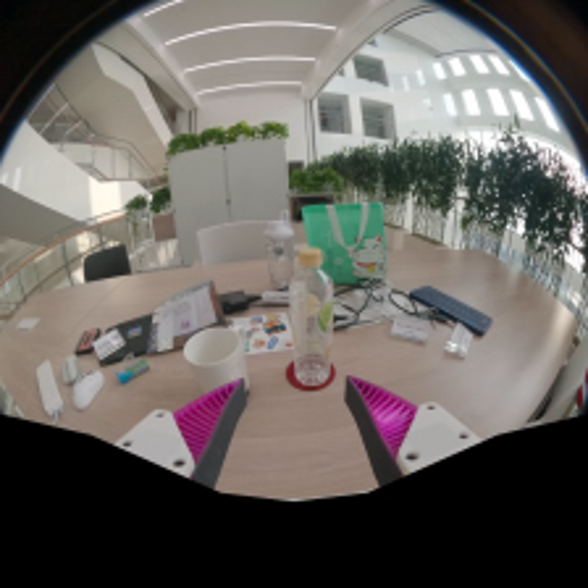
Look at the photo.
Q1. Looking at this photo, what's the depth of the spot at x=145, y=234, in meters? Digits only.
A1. 2.97

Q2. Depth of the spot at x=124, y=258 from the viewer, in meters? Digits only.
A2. 1.27

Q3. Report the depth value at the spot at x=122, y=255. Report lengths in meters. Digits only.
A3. 1.27

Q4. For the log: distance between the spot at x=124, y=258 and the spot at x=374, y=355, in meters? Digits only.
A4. 1.63

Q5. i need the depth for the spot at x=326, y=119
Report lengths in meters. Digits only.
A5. 5.42

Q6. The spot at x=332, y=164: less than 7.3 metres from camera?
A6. yes

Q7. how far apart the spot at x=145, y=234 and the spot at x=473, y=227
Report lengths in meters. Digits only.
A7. 4.59

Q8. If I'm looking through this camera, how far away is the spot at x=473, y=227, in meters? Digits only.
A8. 2.04

